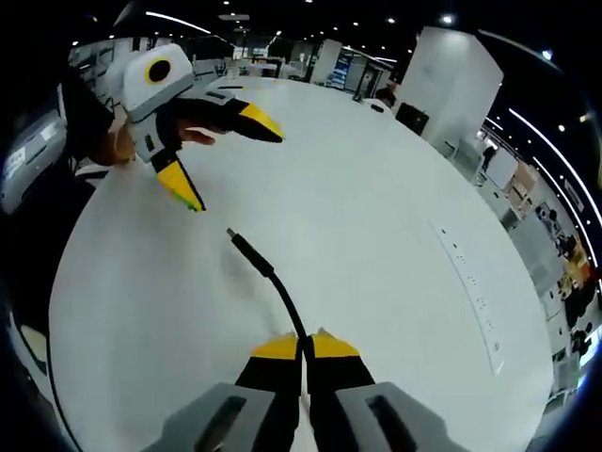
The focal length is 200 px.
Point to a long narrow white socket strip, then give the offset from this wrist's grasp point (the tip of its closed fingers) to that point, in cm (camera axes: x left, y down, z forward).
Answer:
[467,288], offset (-24.9, 2.2, 10.2)

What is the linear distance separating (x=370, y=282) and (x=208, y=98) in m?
0.25

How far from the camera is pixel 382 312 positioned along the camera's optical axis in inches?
7.05

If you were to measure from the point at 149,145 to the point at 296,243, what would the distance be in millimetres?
175

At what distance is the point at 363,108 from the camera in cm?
93.4

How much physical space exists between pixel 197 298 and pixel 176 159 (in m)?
0.12

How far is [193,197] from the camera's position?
0.424 feet

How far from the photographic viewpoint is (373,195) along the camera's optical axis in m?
0.31

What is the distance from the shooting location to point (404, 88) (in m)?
2.05

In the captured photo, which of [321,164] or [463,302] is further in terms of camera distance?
[321,164]

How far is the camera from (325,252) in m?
0.21

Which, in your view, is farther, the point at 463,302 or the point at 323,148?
the point at 323,148

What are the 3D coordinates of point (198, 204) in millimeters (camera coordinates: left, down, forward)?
(79, -26, 131)

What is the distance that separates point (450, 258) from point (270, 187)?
0.994 feet

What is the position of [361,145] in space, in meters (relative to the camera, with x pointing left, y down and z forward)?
(-0.148, -0.242, 0.455)

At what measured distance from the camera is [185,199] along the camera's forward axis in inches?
5.00

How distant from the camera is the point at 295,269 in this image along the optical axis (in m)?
0.19

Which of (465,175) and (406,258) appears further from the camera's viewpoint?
(465,175)
